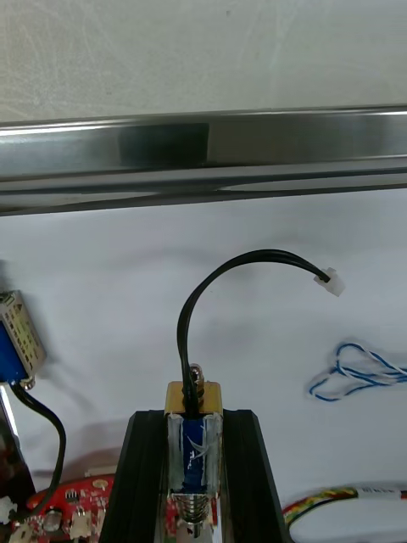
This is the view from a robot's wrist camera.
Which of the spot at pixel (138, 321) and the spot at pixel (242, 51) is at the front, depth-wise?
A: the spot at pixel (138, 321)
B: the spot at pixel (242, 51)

B

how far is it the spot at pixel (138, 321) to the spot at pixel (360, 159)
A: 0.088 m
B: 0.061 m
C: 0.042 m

A

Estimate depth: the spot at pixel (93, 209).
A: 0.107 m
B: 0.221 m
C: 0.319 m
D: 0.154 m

A

